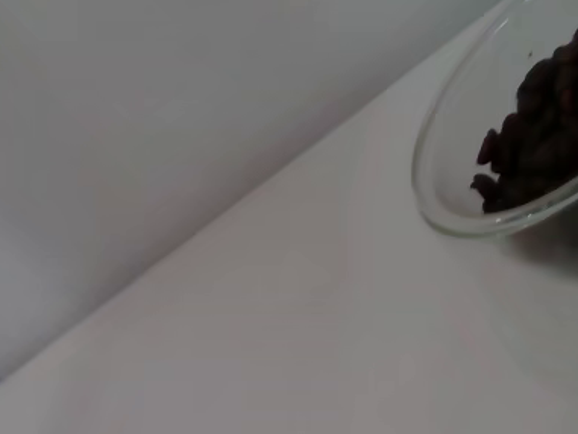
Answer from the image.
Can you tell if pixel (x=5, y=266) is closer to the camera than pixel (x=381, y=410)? no
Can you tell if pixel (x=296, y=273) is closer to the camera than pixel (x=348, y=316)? no
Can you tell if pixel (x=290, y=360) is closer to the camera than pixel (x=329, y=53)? yes
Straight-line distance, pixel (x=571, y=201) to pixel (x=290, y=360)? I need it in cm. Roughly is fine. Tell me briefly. 23 cm or so.
